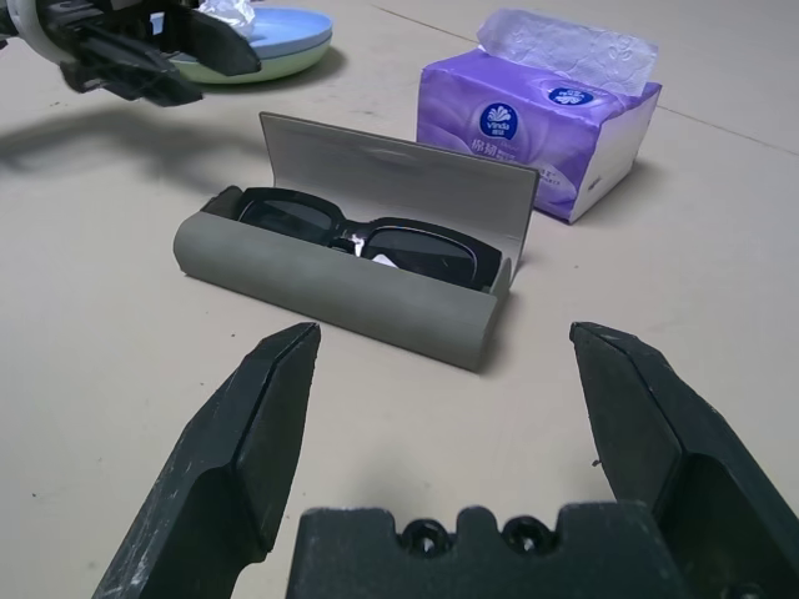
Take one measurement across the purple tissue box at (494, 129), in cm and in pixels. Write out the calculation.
Physical size ≈ 14.0 cm
Opposite edges: (418, 115), (635, 156)
Apparent size = √((635 - 418)² + (156 - 115)²) = 221 px
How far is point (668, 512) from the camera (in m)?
0.083
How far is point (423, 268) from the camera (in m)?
0.216
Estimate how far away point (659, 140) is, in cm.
38.7
